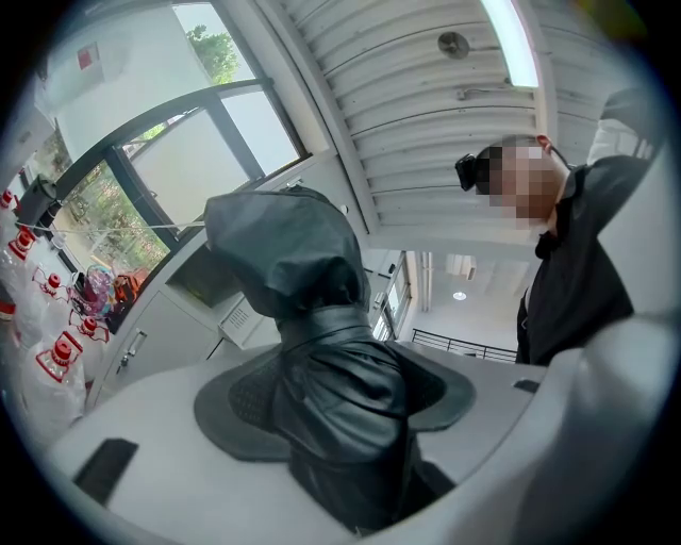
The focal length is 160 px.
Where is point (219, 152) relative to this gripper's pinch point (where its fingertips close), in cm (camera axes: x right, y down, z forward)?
(-100.5, -103.9, 86.8)

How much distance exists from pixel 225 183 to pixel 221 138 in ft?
1.372

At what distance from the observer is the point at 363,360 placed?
76 mm

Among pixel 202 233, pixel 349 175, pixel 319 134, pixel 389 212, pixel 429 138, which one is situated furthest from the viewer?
pixel 389 212

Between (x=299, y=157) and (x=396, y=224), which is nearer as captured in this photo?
(x=299, y=157)

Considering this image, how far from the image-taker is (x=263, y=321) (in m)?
0.548

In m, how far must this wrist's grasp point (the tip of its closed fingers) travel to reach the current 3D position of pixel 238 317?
0.603

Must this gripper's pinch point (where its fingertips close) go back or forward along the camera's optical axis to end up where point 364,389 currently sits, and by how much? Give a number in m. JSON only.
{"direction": "back", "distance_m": 0.043}

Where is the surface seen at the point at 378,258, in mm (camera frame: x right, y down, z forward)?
(662, -204, 2651)

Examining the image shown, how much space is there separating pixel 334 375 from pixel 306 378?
0.014 m

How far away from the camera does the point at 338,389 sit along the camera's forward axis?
69 mm

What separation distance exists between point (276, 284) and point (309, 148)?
2.083 metres

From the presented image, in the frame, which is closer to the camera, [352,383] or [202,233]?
[352,383]

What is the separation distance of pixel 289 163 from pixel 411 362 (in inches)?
77.37

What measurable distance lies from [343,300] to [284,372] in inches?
2.07

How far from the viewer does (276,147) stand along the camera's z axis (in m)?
1.375

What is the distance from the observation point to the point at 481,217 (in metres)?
1.481

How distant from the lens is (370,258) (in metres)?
2.466

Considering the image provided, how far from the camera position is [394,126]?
125.3cm

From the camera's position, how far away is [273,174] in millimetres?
1362

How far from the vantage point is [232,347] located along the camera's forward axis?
1.705ft

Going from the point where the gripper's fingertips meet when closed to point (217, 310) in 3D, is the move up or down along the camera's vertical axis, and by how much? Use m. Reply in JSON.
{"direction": "down", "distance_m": 0.136}

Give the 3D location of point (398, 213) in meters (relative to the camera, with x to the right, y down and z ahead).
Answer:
(0.827, -0.790, 2.085)

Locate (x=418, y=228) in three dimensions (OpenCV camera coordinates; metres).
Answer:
(1.100, -0.579, 2.045)

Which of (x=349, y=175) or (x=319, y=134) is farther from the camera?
(x=349, y=175)

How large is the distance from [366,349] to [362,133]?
2.111m

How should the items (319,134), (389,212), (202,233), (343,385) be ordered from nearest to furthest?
(343,385) → (202,233) → (319,134) → (389,212)
